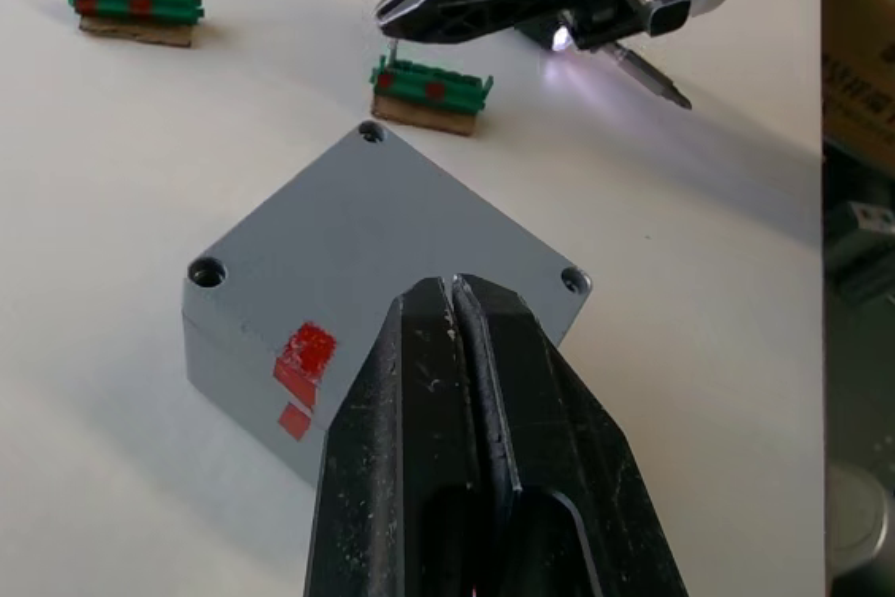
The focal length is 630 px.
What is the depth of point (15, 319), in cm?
17.7
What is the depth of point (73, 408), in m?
0.169
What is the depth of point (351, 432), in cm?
6.5
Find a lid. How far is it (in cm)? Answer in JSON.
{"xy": [403, 231], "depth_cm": 15.1}
